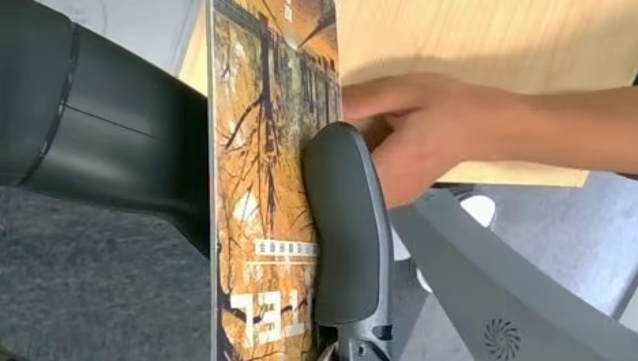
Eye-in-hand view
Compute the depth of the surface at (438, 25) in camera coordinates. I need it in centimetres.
37.3
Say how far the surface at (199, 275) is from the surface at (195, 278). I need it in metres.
0.012
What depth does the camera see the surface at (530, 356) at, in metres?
1.165
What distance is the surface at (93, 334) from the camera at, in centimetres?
131.3
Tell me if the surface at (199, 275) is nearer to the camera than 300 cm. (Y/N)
Y.
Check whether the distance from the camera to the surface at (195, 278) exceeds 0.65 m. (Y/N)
Y.
